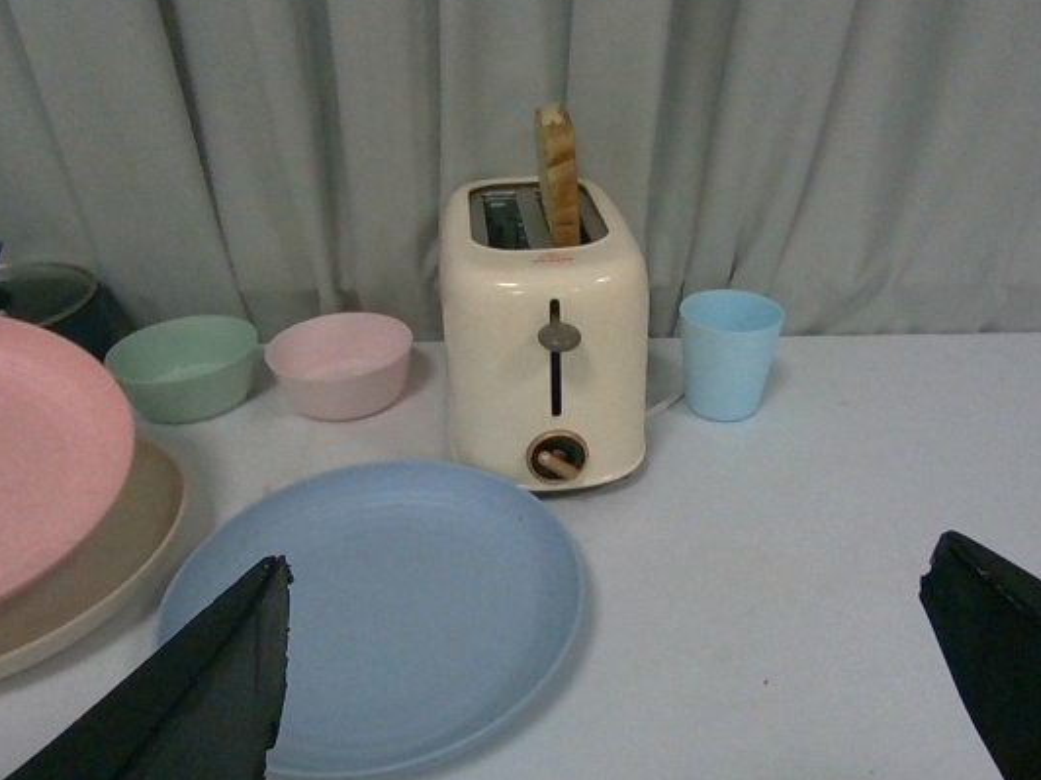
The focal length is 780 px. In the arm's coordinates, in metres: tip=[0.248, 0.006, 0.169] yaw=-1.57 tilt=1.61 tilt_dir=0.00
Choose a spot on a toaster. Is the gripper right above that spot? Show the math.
Toaster: at (544, 323)
Where the gripper would land: below the picture
Error right in the picture ≈ 0.005 m
Error up in the picture ≈ 0.341 m
Picture right, in the arm's axes = (cos(yaw), sin(yaw)) = (cos(-1.57), sin(-1.57)) = (0.001, -1.000)
Picture up, in the arm's axes = (-sin(yaw), cos(yaw)) = (1.000, 0.001)
Move = error right · picture right + error up · picture up = 0.005 · (0.001, -1.000) + 0.341 · (1.000, 0.001) = (0.341, -0.005) m
Target = tip + move = (0.248, 0.006) + (0.341, -0.005) = (0.589, 0.001) m
Length of the move = √(0.341² + (-0.005)²) = 0.341 m
Lined up (within 0.02 m)? 0.341 ≥ 0.02, so no
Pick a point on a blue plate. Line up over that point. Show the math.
Blue plate: at (437, 591)
Where the gripper would land: below the picture
Error right in the picture ≈ -0.061 m
Error up in the picture ≈ 0.265 m
Picture right, in the arm's axes = (cos(yaw), sin(yaw)) = (cos(-1.57), sin(-1.57)) = (0.001, -1.000)
Picture up, in the arm's axes = (-sin(yaw), cos(yaw)) = (1.000, 0.001)
Move = error right · picture right + error up · picture up = -0.061 · (0.001, -1.000) + 0.265 · (1.000, 0.001) = (0.265, 0.061) m
Target = tip + move = (0.248, 0.006) + (0.265, 0.061) = (0.513, 0.067) m
Length of the move = √(0.265² + 0.061²) = 0.272 m
Already lined up (within 0.02 m)? 0.272 ≥ 0.02, so no
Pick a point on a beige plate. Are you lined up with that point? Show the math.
Beige plate: at (6, 640)
Where the gripper would land: below the picture
Error right in the picture ≈ -0.291 m
Error up in the picture ≈ 0.227 m
Picture right, in the arm's axes = (cos(yaw), sin(yaw)) = (cos(-1.57), sin(-1.57)) = (0.001, -1.000)
Picture up, in the arm's axes = (-sin(yaw), cos(yaw)) = (1.000, 0.001)
Move = error right · picture right + error up · picture up = -0.291 · (0.001, -1.000) + 0.227 · (1.000, 0.001) = (0.227, 0.291) m
Target = tip + move = (0.248, 0.006) + (0.227, 0.291) = (0.475, 0.297) m
Length of the move = √(0.227² + 0.291²) = 0.369 m
Lined up (within 0.02 m)? 0.369 ≥ 0.02, so no
